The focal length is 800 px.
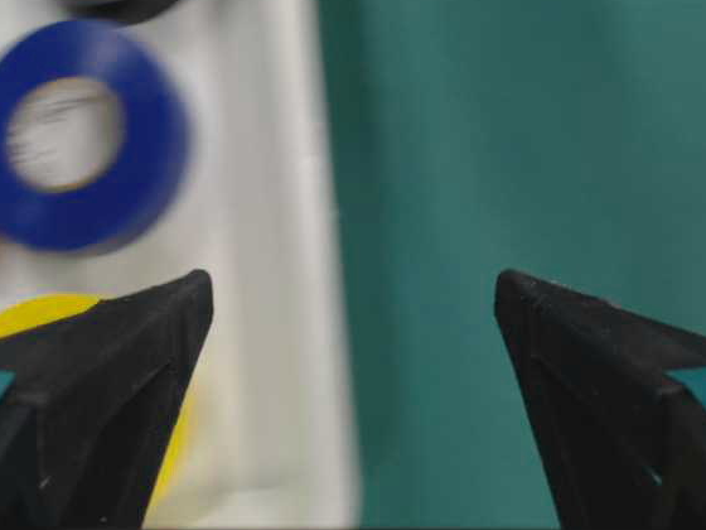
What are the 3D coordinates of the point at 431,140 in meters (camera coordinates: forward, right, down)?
(0.252, 0.025, -0.039)

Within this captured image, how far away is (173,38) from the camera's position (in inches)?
10.57

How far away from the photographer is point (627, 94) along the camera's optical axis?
0.24m

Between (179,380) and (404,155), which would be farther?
(404,155)

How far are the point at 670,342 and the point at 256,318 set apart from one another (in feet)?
0.53

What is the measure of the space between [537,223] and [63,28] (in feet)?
0.53

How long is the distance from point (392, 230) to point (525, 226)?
0.04 m

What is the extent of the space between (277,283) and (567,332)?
0.464ft

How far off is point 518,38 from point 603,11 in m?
0.03

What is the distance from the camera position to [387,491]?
24.6 cm

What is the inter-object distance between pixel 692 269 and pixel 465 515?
3.88 inches

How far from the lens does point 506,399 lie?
243 millimetres

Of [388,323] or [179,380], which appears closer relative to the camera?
[179,380]

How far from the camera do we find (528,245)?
0.24 meters

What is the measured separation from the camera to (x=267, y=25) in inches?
8.81

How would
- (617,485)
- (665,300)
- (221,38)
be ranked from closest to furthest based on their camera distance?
(617,485) < (665,300) < (221,38)

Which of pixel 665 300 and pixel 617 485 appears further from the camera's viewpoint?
pixel 665 300

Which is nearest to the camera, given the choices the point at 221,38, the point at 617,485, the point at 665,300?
the point at 617,485

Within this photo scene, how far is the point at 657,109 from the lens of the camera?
24.2 centimetres

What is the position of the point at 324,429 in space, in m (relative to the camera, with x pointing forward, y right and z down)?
(0.212, -0.007, 0.043)

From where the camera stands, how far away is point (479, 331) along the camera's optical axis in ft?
0.81

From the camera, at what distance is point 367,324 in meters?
0.25

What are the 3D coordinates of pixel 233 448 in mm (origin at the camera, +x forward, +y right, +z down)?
(254, -38, 58)
